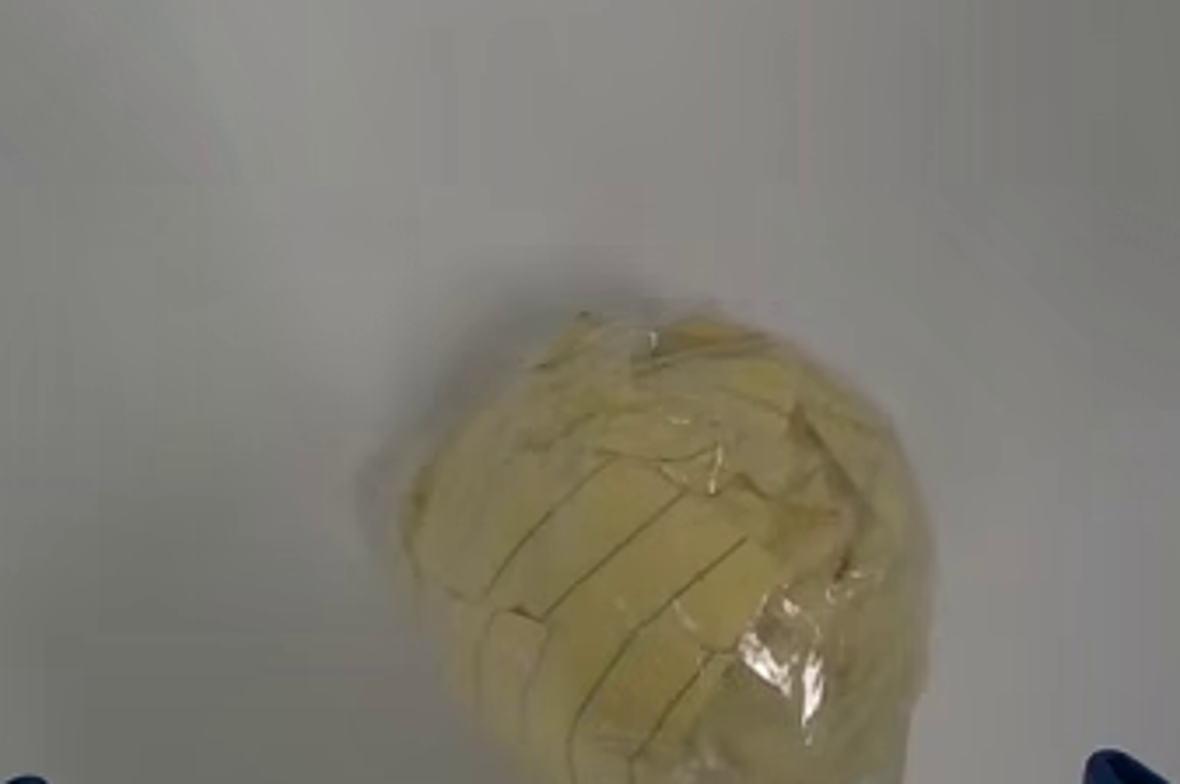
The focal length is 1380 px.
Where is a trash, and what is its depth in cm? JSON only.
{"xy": [674, 568], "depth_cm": 14.7}
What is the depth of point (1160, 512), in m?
0.219
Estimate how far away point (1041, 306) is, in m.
0.220
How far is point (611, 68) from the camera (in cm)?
21.5
